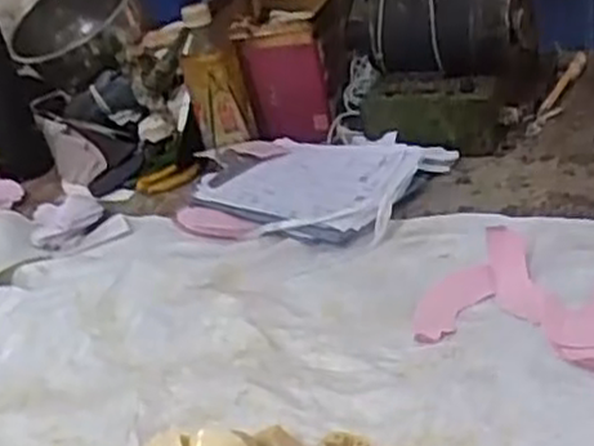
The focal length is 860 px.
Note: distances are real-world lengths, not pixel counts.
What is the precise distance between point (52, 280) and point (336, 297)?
257 millimetres

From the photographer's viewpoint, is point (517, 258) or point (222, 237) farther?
point (222, 237)

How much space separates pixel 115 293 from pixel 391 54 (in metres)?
0.446

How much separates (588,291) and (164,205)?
1.624 feet

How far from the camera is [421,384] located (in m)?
0.606

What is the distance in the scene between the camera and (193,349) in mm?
710

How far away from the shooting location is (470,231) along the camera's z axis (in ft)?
2.537

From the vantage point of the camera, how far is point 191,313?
73.1 centimetres

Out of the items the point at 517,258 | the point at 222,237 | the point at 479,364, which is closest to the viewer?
the point at 479,364

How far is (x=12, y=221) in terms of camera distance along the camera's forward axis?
975mm

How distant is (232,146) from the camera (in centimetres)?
100.8

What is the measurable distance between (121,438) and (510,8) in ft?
1.897

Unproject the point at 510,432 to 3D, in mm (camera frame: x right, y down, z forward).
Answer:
(141, 139, 550)

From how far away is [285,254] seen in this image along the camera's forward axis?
0.811 meters

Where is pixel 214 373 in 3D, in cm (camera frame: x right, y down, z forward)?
(-6.3, 11.5, 66.6)

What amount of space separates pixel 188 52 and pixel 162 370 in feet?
1.335

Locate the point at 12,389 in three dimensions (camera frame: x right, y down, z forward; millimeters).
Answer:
(-223, 133, 706)

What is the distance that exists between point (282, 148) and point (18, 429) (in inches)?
16.91

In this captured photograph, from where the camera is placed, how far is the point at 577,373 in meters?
0.577

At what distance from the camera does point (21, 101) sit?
1113 mm

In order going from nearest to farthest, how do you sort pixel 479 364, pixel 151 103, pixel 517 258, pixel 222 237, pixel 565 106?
1. pixel 479 364
2. pixel 517 258
3. pixel 222 237
4. pixel 565 106
5. pixel 151 103

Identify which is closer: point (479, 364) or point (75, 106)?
point (479, 364)

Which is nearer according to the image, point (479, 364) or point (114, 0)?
point (479, 364)
